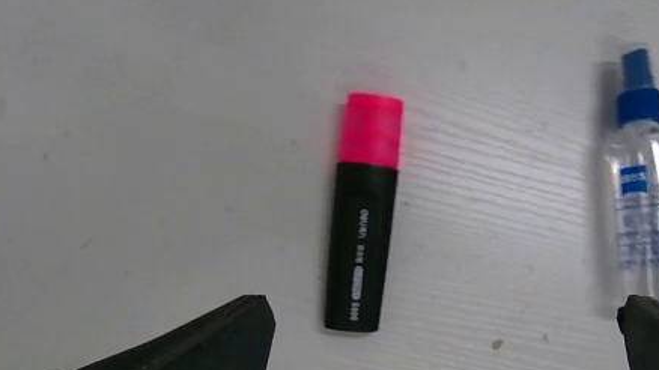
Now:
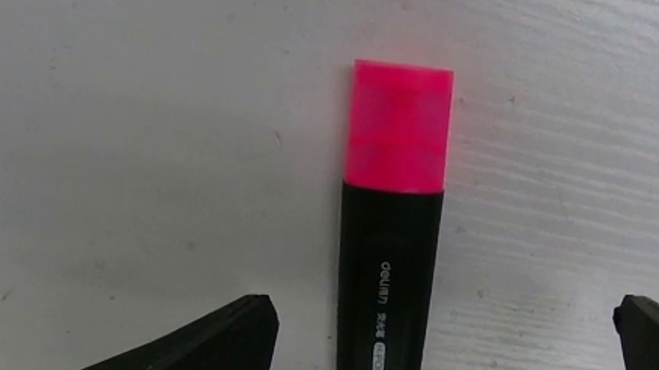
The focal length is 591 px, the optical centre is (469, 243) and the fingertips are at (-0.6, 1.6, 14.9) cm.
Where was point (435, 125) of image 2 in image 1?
[394, 129]
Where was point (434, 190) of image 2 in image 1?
[393, 167]
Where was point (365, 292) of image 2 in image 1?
[349, 231]
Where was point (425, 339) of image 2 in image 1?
[386, 272]
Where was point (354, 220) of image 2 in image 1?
[343, 184]
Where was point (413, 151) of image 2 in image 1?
[381, 142]
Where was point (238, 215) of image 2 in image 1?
[263, 191]
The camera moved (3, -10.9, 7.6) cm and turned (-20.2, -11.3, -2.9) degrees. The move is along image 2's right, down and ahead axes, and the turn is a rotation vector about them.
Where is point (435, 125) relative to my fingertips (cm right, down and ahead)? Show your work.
Same point in image 1: (394, 129)
Lens distortion: small
Corrected for the turn = (394, 129) rotated by (20.2, 11.3, 2.9) degrees = (522, -114)
Disparity in y = -114 - 125 = -239 px
Pixels from centre = -114 - 243 = -357 px
Depth = (focal length * move down - pixels from centre * move ahead) / disparity = (591 * (-10.9) - (-357) * 7.6) / (-239) = (-6441.9 - (-2713.2)) / (-239) = -3728.7 / (-239) = 15.6 cm
Right of the camera = (x - centre x) * depth / focal length = (435 - 469) * 15.6 / 591 = -0.9 cm
Down from the camera = (y - centre y) * depth / focal length = (125 - 243) * 15.6 / 591 = -3.1 cm
Offset = (right, down, depth) - fingertips = (-0.9, -3.1, 15.6) - (-0.6, 1.6, 14.9) = (-0.3, -4.7, 0.7) cm
Is that point where the fingertips would close? no
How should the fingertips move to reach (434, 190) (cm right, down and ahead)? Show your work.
Same point in image 1: (393, 167)
Lens distortion: small
Corrected for the turn = (393, 167) rotated by (20.2, 11.3, 2.9) degrees = (519, -66)
Disparity in y = -66 - 190 = -256 px
Pixels from centre = -66 - 243 = -309 px
Depth = (focal length * move down - pixels from centre * move ahead) / disparity = (591 * (-10.9) - (-309) * 7.6) / (-256) = (-6441.9 - (-2348.4)) / (-256) = -4093.5 / (-256) = 16.0 cm
Right of the camera = (x - centre x) * depth / focal length = (434 - 469) * 16.0 / 591 = -0.9 cm
Down from the camera = (y - centre y) * depth / focal length = (190 - 243) * 16.0 / 591 = -1.4 cm
Offset = (right, down, depth) - fingertips = (-0.9, -1.4, 16.0) - (-0.6, 1.6, 14.9) = (-0.3, -3.0, 1.1) cm
Is that point where the fingertips would close? no
